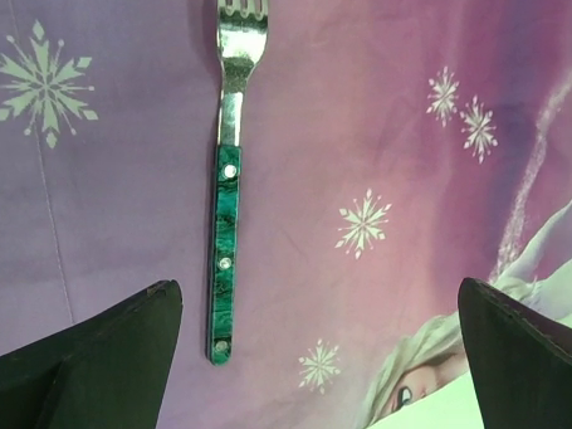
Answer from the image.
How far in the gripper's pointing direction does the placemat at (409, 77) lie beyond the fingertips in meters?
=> Something like 0.175 m.
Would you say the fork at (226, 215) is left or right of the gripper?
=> Easy: left.
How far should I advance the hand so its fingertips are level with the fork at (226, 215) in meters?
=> 0.078 m along the approach axis.
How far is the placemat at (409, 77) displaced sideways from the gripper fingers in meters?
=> Best guess: 0.054 m right.
